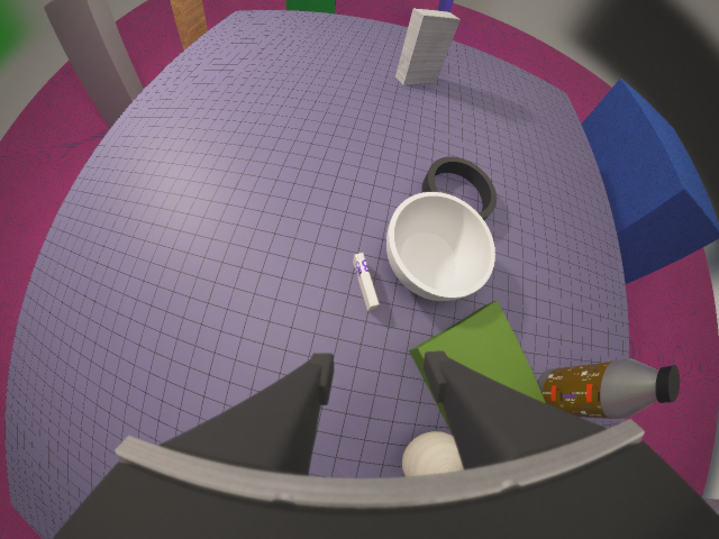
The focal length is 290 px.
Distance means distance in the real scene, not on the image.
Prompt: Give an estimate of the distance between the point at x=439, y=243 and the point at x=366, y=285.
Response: roughly 3.9 inches

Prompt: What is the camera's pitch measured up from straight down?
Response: roughly 21°

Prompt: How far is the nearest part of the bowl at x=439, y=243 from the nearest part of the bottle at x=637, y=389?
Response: roughly 5.5 inches

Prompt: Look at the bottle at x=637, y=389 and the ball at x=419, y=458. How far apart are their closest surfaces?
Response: roughly 4.6 inches

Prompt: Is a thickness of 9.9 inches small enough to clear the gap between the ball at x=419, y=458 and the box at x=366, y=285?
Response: no

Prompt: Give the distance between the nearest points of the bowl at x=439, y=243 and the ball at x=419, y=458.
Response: roughly 4.7 inches

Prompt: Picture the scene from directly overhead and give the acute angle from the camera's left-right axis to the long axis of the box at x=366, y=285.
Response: roughly 74°

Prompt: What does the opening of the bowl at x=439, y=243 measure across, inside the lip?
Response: roughly 3.8 inches

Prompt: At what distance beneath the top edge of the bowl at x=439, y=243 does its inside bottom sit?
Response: roughly 1.8 inches

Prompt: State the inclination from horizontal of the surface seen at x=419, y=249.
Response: roughly 0°

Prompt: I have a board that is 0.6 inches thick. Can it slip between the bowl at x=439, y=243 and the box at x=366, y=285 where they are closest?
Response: yes

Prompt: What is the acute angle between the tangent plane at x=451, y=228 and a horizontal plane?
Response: roughly 59°

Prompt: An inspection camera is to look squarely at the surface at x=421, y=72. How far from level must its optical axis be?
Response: roughly 0°

